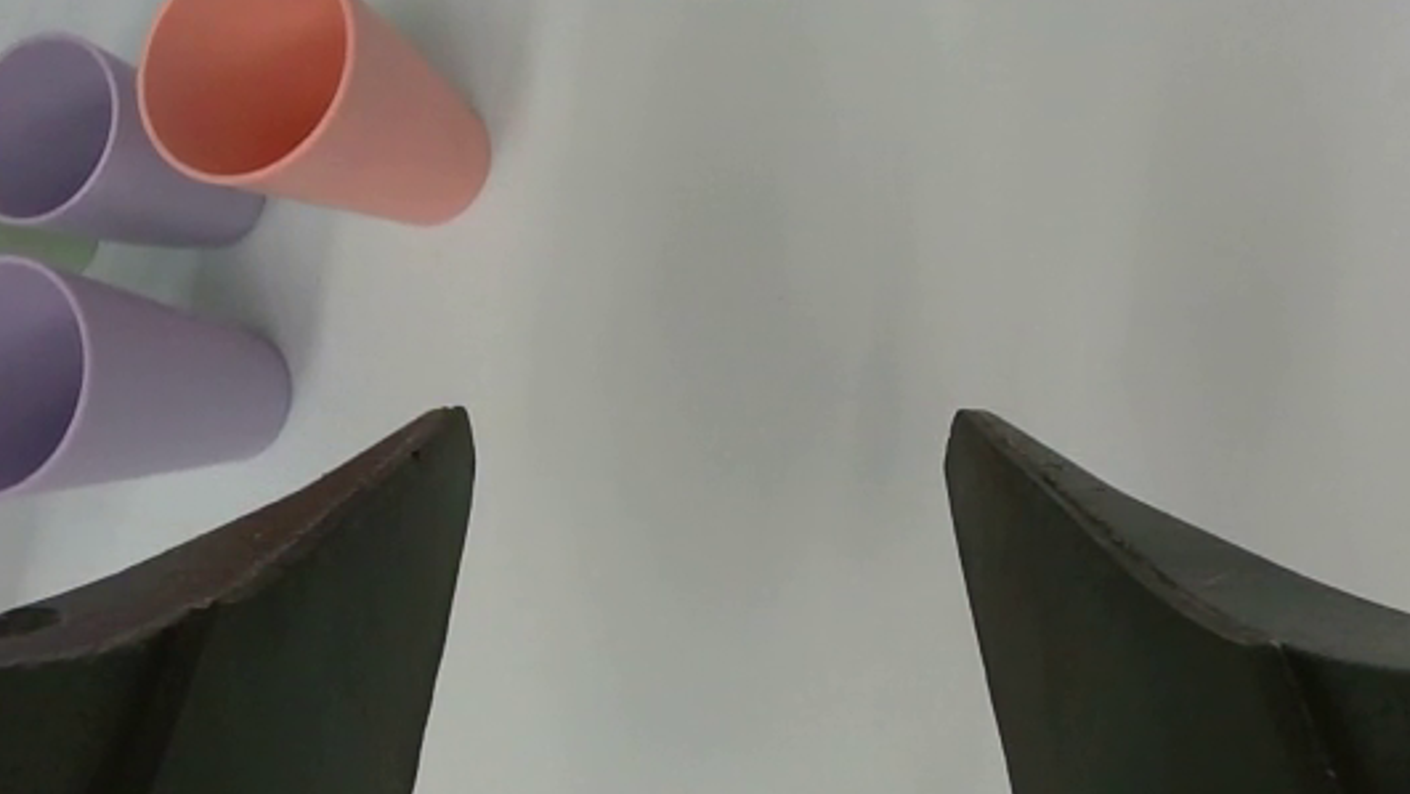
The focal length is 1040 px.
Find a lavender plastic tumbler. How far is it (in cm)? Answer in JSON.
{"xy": [46, 378], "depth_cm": 41.1}
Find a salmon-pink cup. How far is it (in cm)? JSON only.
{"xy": [274, 86], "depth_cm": 40.9}
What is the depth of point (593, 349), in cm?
43.8
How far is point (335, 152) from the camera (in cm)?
35.2
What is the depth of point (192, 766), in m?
0.072
